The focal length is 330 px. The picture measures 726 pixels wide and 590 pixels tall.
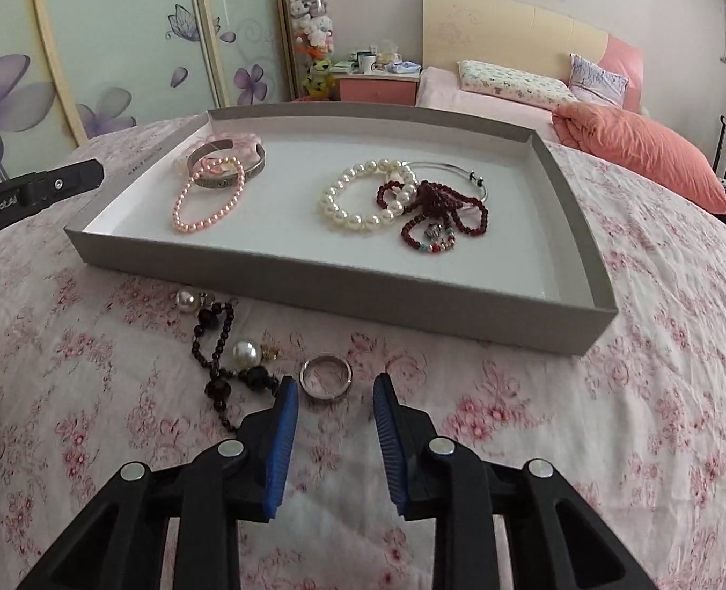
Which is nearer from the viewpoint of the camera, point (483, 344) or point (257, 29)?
point (483, 344)

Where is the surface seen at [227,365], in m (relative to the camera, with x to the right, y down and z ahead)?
(-0.059, 0.031, 0.134)

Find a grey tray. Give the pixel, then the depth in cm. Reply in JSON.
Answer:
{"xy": [337, 281], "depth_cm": 13.0}

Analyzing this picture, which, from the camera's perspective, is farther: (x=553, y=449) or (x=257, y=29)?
(x=257, y=29)

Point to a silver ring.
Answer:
[327,377]

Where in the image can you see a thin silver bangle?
(466, 173)

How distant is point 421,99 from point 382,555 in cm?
159.1

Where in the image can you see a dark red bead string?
(445, 211)

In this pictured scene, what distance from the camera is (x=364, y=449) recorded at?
0.113 m

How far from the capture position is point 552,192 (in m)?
0.195

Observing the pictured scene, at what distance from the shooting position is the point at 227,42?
116.0 centimetres

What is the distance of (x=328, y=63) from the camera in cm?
164.7

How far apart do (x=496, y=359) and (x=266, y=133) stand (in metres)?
0.281

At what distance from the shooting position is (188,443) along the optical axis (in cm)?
11.1

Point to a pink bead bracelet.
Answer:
(209, 195)

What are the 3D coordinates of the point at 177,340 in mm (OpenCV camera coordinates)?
(-90, 22, 143)

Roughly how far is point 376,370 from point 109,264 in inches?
7.17

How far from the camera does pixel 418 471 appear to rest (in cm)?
6.2

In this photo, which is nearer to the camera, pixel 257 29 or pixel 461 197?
pixel 461 197

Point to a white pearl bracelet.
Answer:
(364, 195)

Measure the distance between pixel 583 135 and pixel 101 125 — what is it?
5.242 ft

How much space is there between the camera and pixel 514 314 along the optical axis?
0.396ft

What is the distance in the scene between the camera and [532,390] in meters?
0.126
